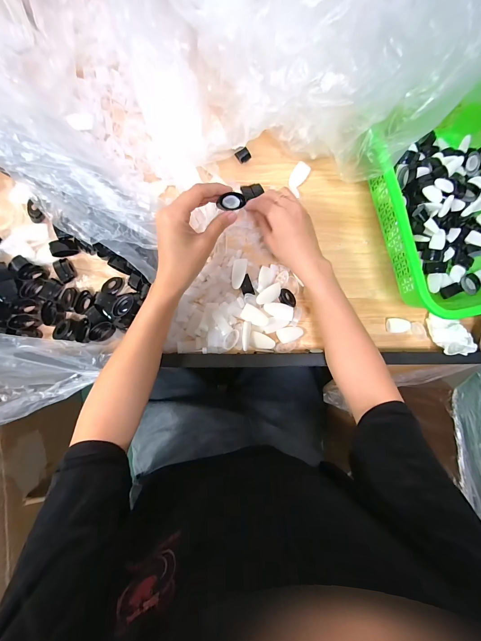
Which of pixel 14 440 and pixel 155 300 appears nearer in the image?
pixel 155 300

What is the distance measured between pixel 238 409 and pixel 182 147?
46.5cm

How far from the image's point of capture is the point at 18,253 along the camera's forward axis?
368 millimetres

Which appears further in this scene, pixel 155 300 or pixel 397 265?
pixel 397 265

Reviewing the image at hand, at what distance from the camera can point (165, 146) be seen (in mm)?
416

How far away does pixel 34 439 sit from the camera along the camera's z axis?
0.662m

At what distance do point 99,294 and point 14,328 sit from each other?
119 millimetres

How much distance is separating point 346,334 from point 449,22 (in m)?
0.359

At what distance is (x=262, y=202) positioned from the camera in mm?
379

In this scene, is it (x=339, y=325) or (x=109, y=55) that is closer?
(x=339, y=325)

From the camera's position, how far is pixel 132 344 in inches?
12.40

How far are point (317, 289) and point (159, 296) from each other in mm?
210

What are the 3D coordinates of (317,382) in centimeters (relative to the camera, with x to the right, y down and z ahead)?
(16.0, 12.8, 55.2)

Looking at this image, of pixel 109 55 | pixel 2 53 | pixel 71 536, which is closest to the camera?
pixel 71 536

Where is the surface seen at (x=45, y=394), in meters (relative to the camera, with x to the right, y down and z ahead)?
(-0.262, 0.100, 0.358)

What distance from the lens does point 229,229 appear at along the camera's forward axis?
422mm

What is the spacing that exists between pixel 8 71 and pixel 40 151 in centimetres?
9.1

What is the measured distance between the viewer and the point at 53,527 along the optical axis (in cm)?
23.4

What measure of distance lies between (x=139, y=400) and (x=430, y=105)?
483mm

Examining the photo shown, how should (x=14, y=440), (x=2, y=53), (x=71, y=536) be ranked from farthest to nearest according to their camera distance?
(x=14, y=440), (x=2, y=53), (x=71, y=536)

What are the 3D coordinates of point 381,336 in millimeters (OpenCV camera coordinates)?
(236, 27, 446)

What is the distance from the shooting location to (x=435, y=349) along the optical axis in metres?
0.439

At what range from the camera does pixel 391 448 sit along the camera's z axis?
1.007ft
